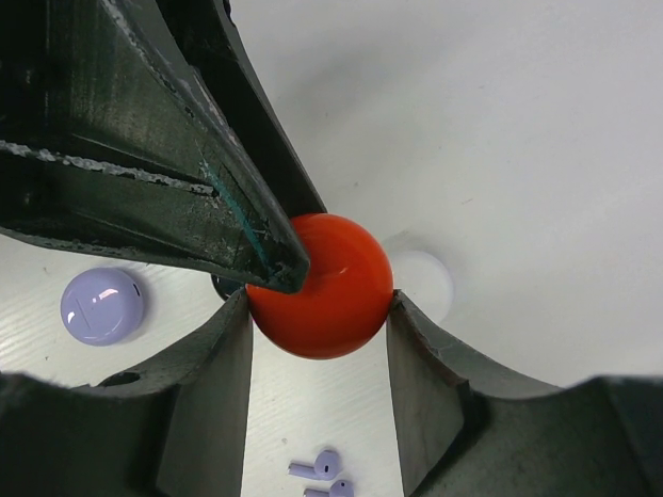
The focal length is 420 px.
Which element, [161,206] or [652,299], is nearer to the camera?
[161,206]

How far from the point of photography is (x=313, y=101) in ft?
0.877

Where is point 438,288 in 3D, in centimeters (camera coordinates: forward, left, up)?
(24.7, -6.3, -2.4)

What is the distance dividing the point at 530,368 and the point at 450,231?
0.100m

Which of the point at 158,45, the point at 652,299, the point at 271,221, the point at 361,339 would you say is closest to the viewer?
the point at 158,45

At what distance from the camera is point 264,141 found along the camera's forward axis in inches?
5.43

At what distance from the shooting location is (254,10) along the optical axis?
0.269 m

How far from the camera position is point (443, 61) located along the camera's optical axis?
0.870 feet

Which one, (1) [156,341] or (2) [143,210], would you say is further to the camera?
(1) [156,341]

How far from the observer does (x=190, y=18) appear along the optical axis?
124mm

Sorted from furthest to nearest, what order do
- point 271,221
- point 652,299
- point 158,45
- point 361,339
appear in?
point 652,299, point 361,339, point 271,221, point 158,45

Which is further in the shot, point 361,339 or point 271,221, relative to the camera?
point 361,339

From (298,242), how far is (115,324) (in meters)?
0.196

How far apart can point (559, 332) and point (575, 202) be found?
0.082m

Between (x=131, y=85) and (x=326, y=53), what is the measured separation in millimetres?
201

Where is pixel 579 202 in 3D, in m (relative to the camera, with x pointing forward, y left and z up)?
(0.261, -0.156, 0.029)

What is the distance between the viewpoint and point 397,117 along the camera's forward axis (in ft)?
0.871

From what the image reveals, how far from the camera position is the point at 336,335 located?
13.2cm

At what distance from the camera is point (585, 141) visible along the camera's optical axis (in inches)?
10.30

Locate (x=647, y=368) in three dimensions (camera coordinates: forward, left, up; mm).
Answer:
(258, -198, -75)

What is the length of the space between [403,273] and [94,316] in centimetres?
19.2

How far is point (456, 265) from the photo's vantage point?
26.3 cm

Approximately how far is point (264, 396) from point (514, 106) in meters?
0.244
